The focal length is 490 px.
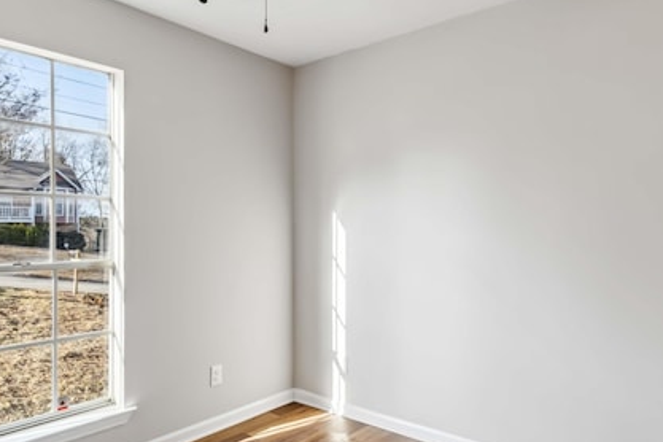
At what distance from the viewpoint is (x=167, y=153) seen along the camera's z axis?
2.92 meters

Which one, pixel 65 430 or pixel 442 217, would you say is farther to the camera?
pixel 442 217

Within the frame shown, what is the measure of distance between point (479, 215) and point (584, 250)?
579 mm

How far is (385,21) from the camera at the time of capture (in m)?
2.99

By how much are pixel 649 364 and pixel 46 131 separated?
3126mm

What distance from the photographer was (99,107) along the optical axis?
2.74 meters

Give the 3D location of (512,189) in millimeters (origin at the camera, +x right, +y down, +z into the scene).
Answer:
(983, -162, 2691)

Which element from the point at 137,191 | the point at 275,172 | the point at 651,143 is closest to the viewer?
the point at 651,143

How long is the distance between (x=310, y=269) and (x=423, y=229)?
99 cm

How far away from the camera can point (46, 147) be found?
252cm

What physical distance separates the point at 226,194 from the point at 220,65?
82 cm

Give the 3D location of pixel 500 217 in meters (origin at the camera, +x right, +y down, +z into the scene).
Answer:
(0.93, -0.02, 2.73)

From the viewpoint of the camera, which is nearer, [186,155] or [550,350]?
[550,350]

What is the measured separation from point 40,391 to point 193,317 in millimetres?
890

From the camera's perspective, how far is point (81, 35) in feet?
8.49

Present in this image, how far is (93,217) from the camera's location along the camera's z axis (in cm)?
269

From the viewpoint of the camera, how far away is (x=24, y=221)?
7.93ft

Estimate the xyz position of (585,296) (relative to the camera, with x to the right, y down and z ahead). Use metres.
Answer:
(1.26, 0.38, 2.43)

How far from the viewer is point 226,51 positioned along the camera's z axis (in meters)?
3.29

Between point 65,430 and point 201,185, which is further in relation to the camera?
point 201,185

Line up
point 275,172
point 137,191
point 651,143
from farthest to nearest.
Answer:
1. point 275,172
2. point 137,191
3. point 651,143

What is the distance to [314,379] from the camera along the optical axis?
3571 mm

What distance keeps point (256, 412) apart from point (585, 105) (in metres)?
2.76
